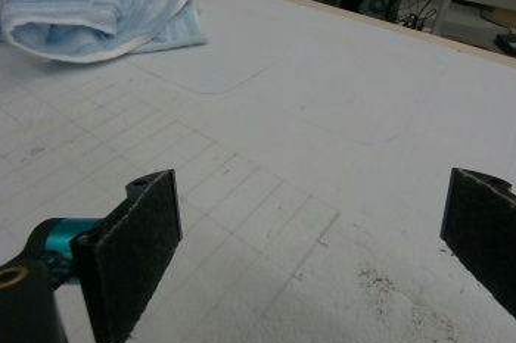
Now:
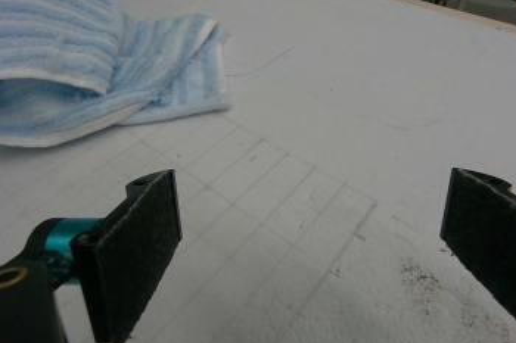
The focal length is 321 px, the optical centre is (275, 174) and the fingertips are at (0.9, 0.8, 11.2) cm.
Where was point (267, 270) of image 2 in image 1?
[235, 275]
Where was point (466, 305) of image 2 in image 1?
[416, 304]
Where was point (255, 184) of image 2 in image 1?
[227, 196]
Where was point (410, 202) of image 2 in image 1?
[371, 211]
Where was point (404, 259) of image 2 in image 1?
[362, 264]
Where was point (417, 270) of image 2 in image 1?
[374, 273]
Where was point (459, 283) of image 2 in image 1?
[411, 284]
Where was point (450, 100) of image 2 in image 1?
[412, 117]
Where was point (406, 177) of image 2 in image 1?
[368, 188]
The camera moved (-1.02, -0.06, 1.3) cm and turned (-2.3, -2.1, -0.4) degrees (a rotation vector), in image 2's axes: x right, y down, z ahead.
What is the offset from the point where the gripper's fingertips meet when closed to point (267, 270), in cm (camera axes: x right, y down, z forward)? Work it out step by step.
In image 1: (235, 275)
Lens distortion: small
Corrected for the turn = (235, 275) rotated by (2.3, 2.1, 0.4) degrees = (247, 260)
Parallax in x = 247 − 267 = -20 px
Pixels from centre = 247 − 275 = -28 px
Depth = (focal length × move right − pixels from centre × move ahead) ÷ parallax = (321 × (-1.02) − (-28) × 1.3) ÷ (-20) = (-327.42 − (-36.4)) ÷ (-20) = -291.02 ÷ (-20) = 14.6 cm
Right of the camera = (x − centre x) × depth ÷ focal length = (267 − 275) × 14.6 ÷ 321 = -0.4 cm
Down from the camera = (y − centre y) × depth ÷ focal length = (270 − 174) × 14.6 ÷ 321 = 4.4 cm
Offset = (right, down, depth) − fingertips = (-0.4, 4.4, 14.6) − (0.9, 0.8, 11.2) = (-1.3, 3.6, 3.4) cm
Would closing now pinch that exact spot? no
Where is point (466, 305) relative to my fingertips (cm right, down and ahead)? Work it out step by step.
In image 1: (416, 304)
Lens distortion: small
Corrected for the turn = (416, 304) rotated by (2.3, 2.1, 0.4) degrees = (427, 292)
Parallax in x = 427 − 466 = -39 px
Pixels from centre = 427 − 275 = 152 px
Depth = (focal length × move right − pixels from centre × move ahead) ÷ parallax = (321 × (-1.02) − 152 × 1.3) ÷ (-39) = (-327.42 − 197.6) ÷ (-39) = -525.02 ÷ (-39) = 13.5 cm
Right of the camera = (x − centre x) × depth ÷ focal length = (466 − 275) × 13.5 ÷ 321 = 8.0 cm
Down from the camera = (y − centre y) × depth ÷ focal length = (305 − 174) × 13.5 ÷ 321 = 5.5 cm
Offset = (right, down, depth) − fingertips = (8.0, 5.5, 13.5) − (0.9, 0.8, 11.2) = (7.1, 4.7, 2.3) cm
Would closing now pinch that exact spot? no
